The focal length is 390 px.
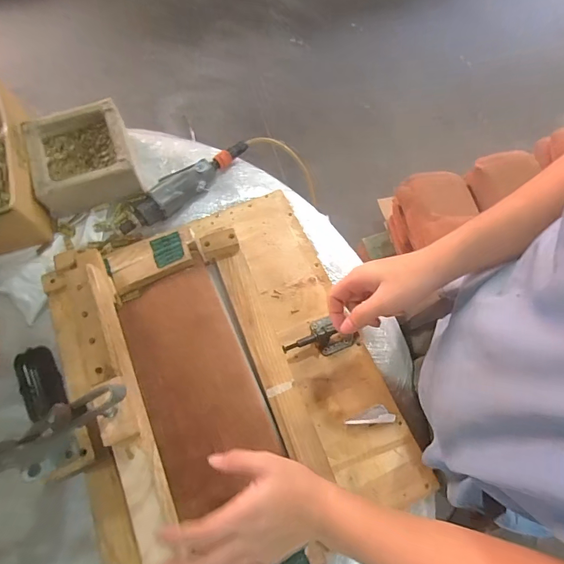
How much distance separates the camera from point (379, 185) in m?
1.548

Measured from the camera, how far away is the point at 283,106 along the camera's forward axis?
2.000 m

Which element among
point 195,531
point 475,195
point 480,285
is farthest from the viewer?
point 475,195

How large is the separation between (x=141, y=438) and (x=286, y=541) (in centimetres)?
19.7

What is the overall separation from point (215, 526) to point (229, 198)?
537 mm

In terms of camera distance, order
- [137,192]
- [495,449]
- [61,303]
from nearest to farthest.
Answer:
[495,449], [61,303], [137,192]

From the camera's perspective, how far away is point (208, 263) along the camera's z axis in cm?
64.7

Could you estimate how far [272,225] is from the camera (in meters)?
0.685

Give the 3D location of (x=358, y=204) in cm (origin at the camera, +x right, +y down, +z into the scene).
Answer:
(30.5, -30.9, 154.6)

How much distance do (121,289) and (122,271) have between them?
0.030 m

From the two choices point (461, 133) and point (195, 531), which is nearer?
point (195, 531)

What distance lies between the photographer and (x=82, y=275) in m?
0.507

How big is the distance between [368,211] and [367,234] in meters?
0.089

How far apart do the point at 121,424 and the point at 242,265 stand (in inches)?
11.50

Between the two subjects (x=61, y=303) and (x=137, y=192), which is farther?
(x=137, y=192)

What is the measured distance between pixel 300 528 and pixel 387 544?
0.084 meters

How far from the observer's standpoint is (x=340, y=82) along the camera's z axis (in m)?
1.908

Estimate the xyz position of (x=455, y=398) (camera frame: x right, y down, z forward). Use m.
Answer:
(0.157, 0.105, 0.348)

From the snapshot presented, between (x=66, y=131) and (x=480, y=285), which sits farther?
(x=66, y=131)

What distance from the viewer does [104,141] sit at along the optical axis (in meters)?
0.707

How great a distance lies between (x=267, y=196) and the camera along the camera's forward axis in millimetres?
708

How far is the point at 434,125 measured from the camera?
1.886m

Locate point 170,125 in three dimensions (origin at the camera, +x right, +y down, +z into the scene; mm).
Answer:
(-600, -839, 2079)
